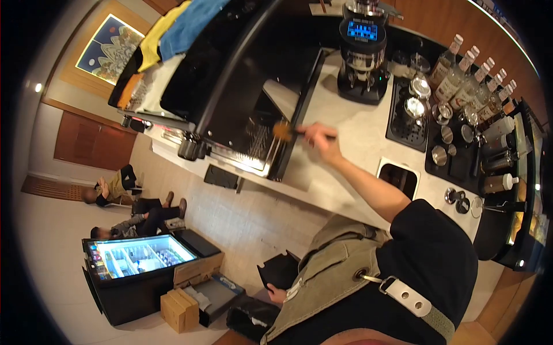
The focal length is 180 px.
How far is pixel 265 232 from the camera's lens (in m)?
1.603

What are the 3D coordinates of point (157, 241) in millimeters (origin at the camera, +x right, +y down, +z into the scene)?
(-1323, 710, 1404)

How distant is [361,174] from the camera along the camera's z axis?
42.3cm

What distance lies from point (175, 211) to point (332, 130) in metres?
2.505

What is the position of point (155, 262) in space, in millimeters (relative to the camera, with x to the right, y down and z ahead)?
(-1154, 804, 1139)

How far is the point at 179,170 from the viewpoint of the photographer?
7.051 feet

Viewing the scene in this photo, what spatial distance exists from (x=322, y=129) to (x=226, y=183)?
0.568 meters

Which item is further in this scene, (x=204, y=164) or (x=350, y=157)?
(x=204, y=164)

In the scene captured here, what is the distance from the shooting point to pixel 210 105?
10.11 inches

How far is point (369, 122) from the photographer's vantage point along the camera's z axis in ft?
1.891

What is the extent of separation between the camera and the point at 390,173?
647 mm

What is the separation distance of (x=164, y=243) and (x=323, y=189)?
1.862 metres

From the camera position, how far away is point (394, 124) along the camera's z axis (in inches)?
21.58

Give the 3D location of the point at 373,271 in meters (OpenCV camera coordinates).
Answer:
(0.118, 0.129, 0.185)

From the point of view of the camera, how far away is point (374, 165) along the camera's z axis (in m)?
0.561

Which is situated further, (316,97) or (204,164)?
(204,164)

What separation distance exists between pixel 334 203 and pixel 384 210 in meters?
0.227

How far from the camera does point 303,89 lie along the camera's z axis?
54.0cm

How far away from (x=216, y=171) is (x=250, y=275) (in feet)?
4.219

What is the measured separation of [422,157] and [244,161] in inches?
25.25
